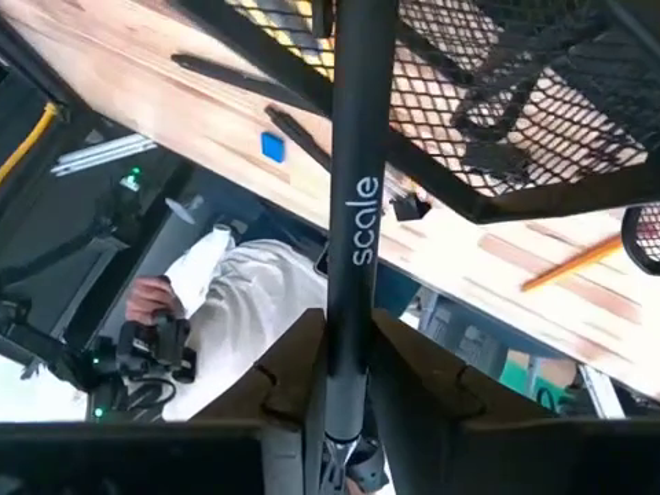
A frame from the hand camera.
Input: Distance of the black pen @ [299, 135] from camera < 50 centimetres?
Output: yep
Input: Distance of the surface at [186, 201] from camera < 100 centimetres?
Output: nope
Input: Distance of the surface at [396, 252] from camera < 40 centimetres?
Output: nope
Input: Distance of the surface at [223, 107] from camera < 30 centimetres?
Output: nope
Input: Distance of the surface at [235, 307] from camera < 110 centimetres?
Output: yep
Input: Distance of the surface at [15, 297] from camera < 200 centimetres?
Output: yep
